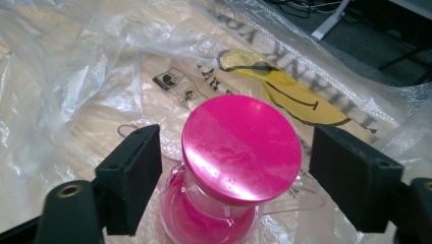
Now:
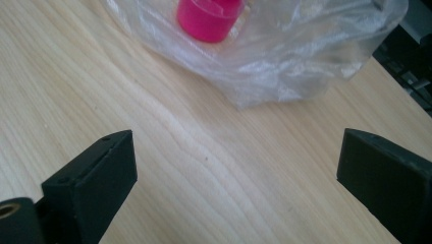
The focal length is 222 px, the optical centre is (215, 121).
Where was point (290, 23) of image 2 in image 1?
out of view
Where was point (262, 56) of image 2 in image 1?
out of view
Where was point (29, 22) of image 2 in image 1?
out of view
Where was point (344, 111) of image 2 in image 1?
out of view
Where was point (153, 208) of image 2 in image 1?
out of view
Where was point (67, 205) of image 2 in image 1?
on the gripper
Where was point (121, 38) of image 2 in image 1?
out of view
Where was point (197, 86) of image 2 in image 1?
out of view
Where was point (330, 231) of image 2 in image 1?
out of view
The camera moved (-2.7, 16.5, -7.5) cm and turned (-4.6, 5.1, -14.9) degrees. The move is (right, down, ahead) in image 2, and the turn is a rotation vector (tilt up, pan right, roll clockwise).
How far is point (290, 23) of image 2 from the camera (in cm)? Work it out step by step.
In image 1: out of view, so can't triangulate
Estimated depth: about 15.8 cm
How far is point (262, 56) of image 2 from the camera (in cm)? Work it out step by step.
In image 1: out of view, so can't triangulate
Estimated depth: about 17.8 cm
